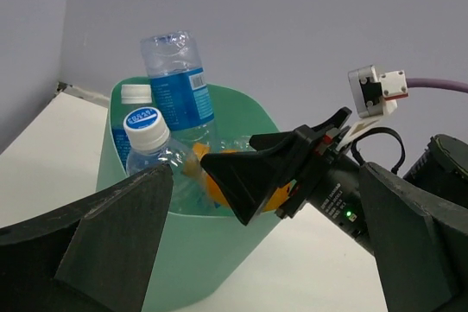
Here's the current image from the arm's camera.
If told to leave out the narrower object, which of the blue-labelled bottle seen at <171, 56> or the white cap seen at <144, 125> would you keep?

the blue-labelled bottle

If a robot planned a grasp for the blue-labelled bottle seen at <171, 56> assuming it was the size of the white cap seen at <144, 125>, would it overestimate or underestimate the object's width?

underestimate

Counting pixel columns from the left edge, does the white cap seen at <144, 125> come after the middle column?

no

